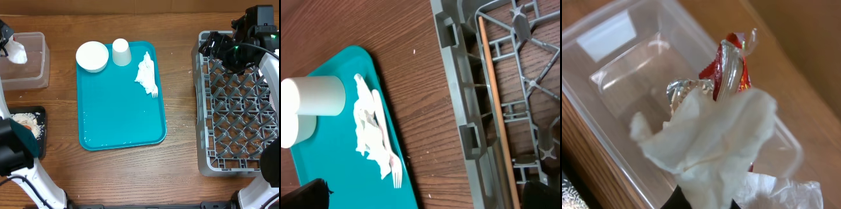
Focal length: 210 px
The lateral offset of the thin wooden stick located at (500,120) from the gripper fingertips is 8.4 cm to the right.
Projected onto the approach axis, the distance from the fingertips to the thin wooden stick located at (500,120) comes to 14.1 cm.
